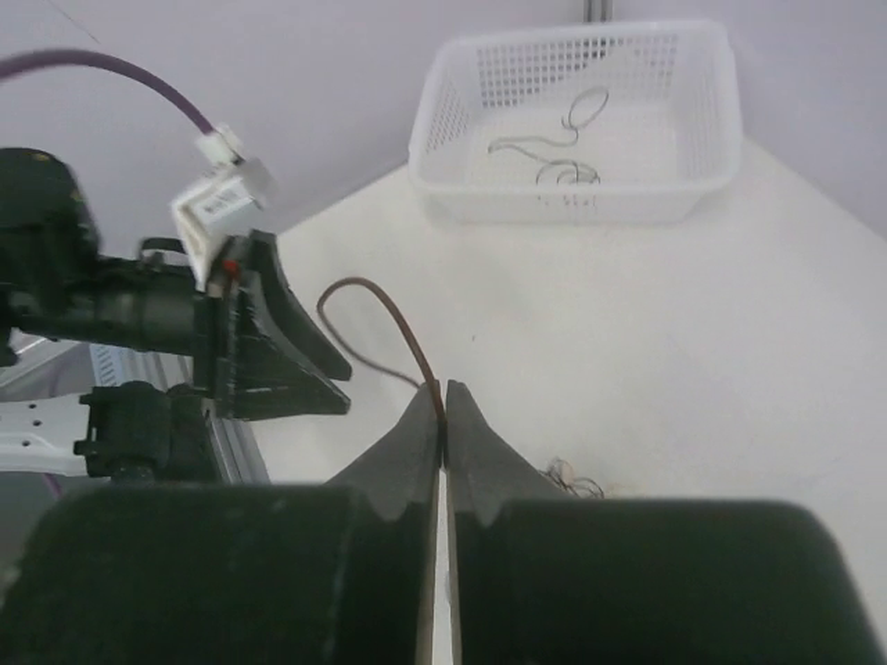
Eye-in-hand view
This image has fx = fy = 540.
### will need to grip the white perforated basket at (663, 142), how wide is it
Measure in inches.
14.2 in

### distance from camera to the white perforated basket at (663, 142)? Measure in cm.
70.5 cm

